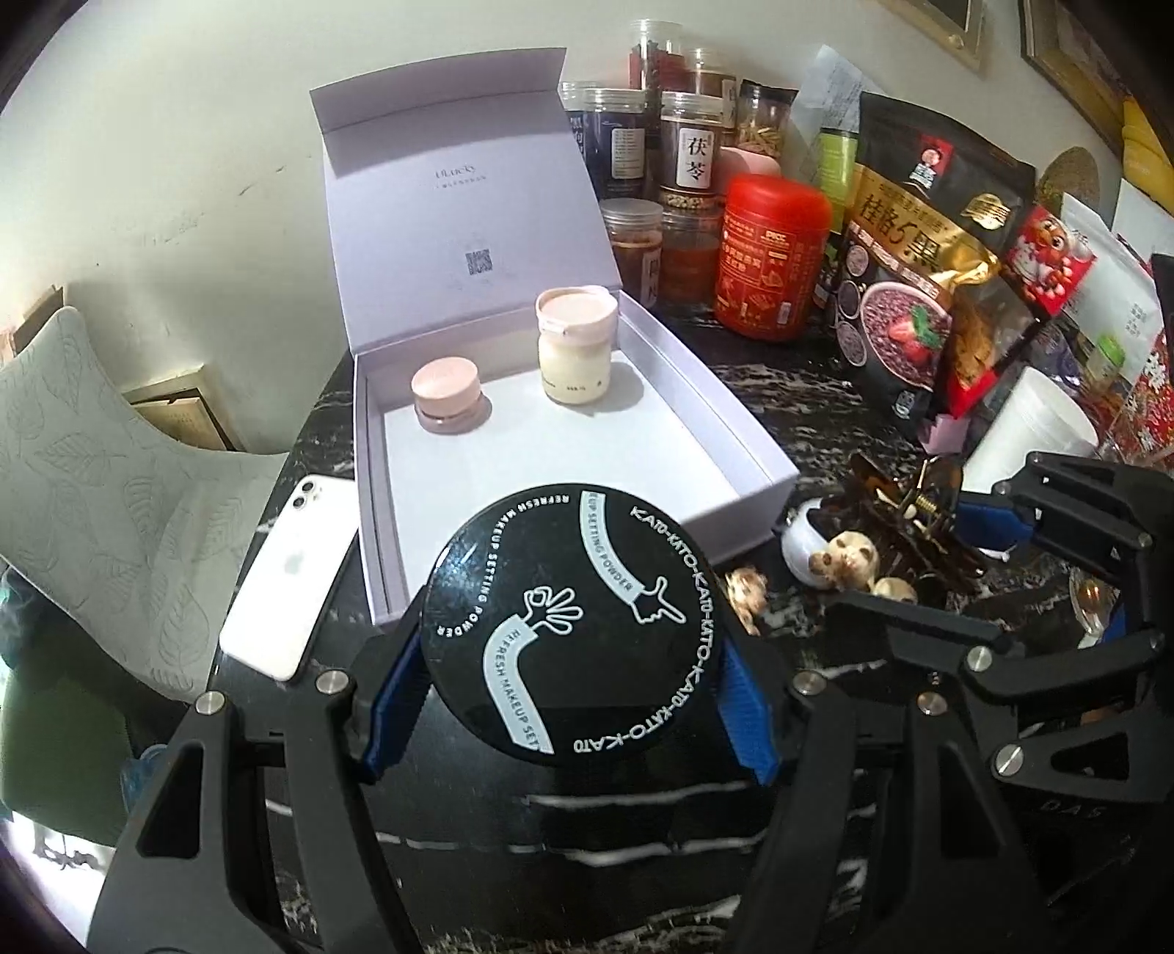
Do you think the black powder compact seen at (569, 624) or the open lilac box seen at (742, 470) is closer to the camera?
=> the black powder compact
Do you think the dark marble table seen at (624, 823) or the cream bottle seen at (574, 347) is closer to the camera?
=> the dark marble table
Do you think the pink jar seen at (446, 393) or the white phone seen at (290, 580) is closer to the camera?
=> the white phone
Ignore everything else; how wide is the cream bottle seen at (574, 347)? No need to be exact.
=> 5 centimetres
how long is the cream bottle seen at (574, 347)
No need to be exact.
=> 9 centimetres
